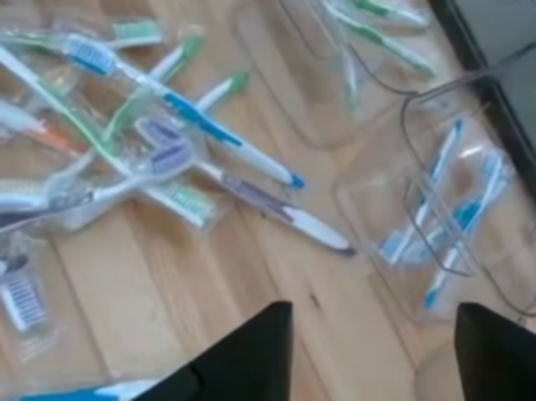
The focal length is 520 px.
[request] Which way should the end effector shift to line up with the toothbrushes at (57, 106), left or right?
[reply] left
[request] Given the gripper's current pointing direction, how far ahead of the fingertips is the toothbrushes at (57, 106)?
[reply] 230 mm
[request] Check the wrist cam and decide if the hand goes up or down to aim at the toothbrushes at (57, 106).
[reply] up
